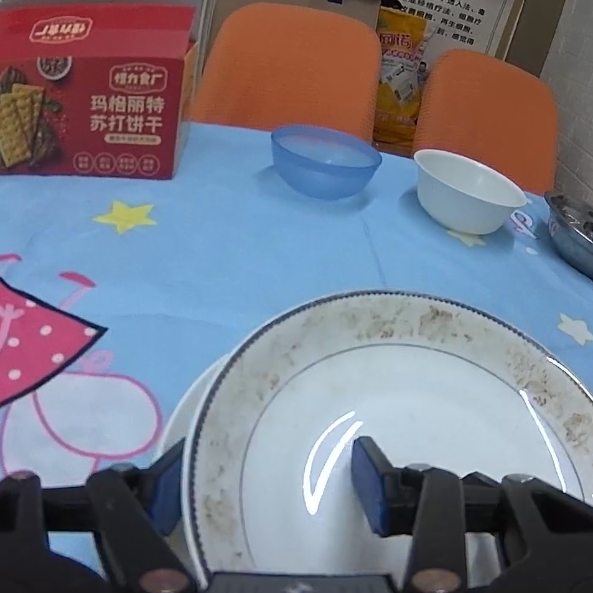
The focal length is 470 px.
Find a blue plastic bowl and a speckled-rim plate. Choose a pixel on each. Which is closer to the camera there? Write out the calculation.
Blue plastic bowl: at (327, 171), depth ≈ 36.1 cm
Speckled-rim plate: at (448, 387), depth ≈ 19.2 cm
Compare the depths: 19.2 < 36.1
Answer: speckled-rim plate
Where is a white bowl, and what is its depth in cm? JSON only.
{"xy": [462, 194], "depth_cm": 36.5}
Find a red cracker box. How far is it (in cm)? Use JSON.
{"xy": [47, 90], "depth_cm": 30.1}
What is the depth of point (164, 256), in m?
0.293
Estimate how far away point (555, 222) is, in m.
0.412
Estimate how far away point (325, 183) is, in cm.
37.5
